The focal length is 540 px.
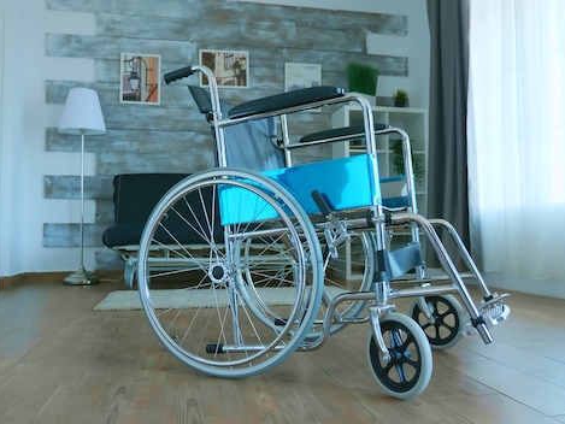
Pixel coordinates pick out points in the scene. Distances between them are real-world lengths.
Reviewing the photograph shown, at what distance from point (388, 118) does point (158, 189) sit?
1.74 meters

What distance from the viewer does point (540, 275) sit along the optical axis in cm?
257

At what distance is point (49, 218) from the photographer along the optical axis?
3833 millimetres

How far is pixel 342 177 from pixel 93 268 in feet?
10.3

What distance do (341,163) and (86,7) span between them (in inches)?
138

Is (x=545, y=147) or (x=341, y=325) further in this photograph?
(x=545, y=147)

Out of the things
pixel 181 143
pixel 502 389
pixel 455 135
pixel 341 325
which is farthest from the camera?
pixel 181 143

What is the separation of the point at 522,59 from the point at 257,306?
1.98m

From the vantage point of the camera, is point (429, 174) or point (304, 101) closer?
point (304, 101)

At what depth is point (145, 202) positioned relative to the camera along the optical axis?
3.64 m

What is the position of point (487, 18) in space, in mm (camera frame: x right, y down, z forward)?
(1171, -1106, 3061)

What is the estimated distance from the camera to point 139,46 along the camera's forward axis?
399 centimetres

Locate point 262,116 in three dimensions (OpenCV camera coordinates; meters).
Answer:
(-0.05, -0.22, 1.23)

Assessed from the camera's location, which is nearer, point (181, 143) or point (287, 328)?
point (287, 328)

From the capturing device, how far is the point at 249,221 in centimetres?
127

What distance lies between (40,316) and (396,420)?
1.70m

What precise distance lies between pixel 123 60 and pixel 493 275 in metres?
2.93

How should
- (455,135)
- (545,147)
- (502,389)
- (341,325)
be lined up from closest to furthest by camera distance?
(502,389), (341,325), (545,147), (455,135)

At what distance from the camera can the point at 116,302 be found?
8.29 feet

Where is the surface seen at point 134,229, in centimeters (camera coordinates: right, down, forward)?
(-87, 10, 321)

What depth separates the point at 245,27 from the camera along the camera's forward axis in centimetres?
409

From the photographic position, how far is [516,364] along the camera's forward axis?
4.18ft

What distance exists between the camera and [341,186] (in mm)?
1140
